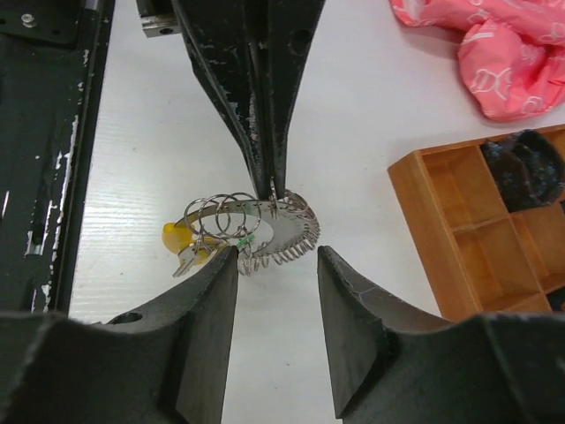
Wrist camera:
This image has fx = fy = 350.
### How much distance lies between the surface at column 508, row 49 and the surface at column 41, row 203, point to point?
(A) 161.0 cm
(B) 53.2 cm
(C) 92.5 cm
(B) 53.2 cm

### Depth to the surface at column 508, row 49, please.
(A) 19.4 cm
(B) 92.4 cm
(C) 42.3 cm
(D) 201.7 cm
(C) 42.3 cm

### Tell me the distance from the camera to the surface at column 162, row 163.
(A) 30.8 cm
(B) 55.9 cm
(A) 30.8 cm

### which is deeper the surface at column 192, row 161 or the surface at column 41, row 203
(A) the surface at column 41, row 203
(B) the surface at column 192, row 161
(B) the surface at column 192, row 161

